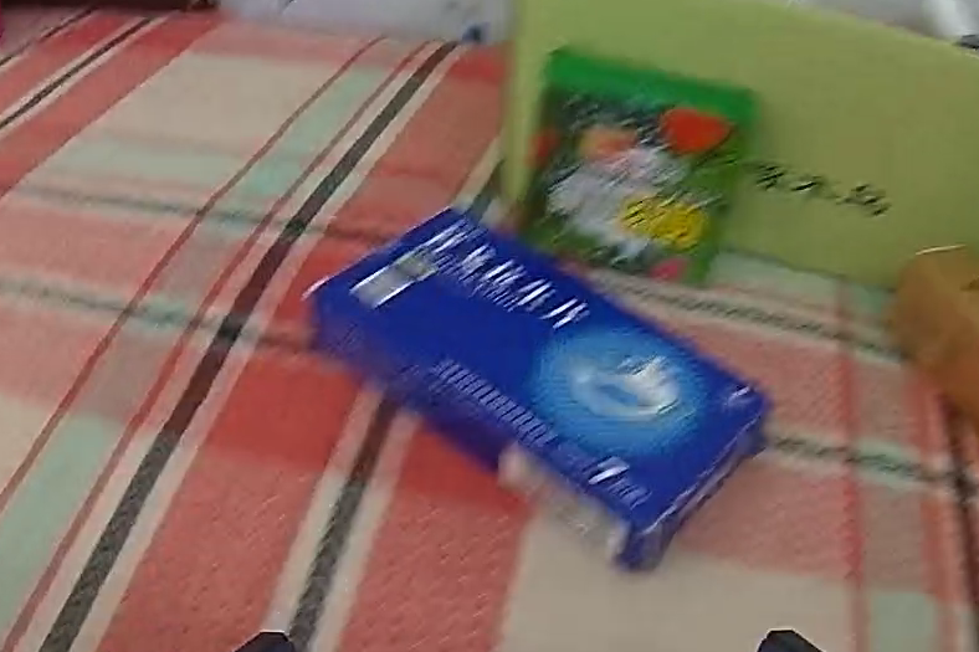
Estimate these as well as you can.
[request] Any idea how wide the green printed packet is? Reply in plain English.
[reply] A gripper closing on the green printed packet needs an opening of about 57 mm.
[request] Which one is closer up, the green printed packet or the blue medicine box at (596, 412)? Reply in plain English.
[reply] Measured from the camera, the closer of the green printed packet and the blue medicine box at (596, 412) is the blue medicine box.
